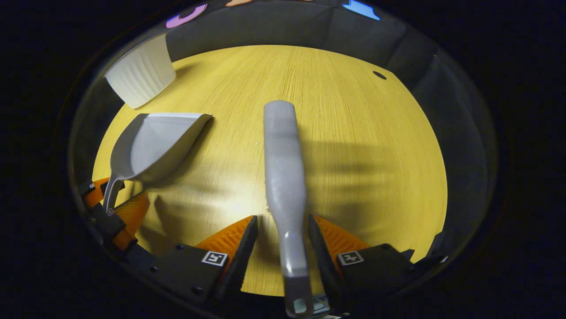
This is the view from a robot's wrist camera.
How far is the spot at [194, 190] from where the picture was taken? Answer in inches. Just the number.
5.6
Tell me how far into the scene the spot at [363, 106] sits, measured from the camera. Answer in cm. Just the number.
17.6
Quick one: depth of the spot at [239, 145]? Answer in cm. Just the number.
15.6
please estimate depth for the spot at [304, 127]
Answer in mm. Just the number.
162
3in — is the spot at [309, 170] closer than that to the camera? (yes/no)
no
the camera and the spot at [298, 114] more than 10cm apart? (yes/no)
yes
